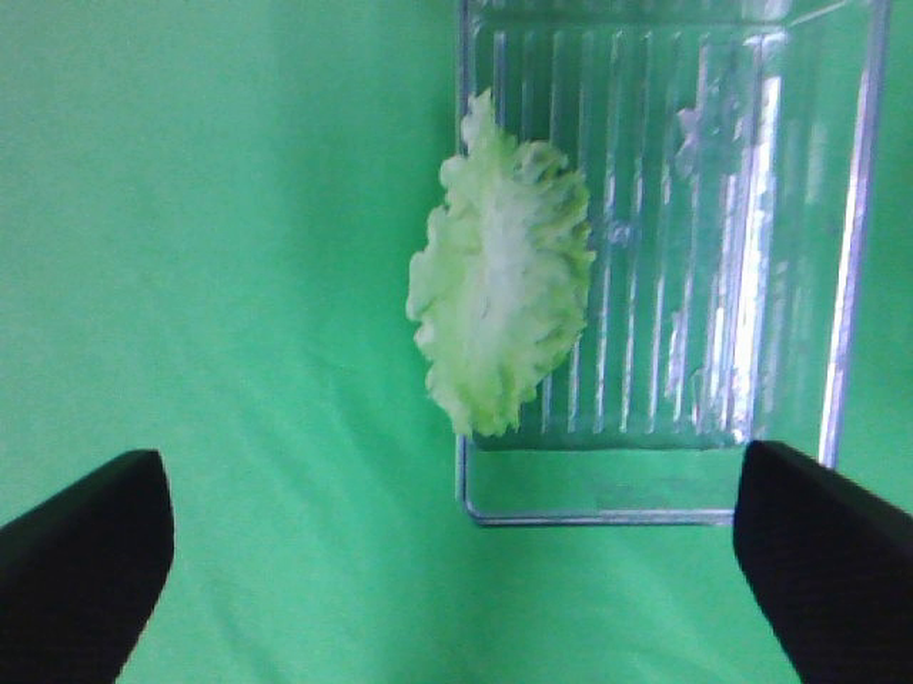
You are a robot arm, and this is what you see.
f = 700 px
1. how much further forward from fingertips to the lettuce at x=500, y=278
I'd say 138 millimeters.
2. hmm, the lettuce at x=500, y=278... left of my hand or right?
I'd say right.
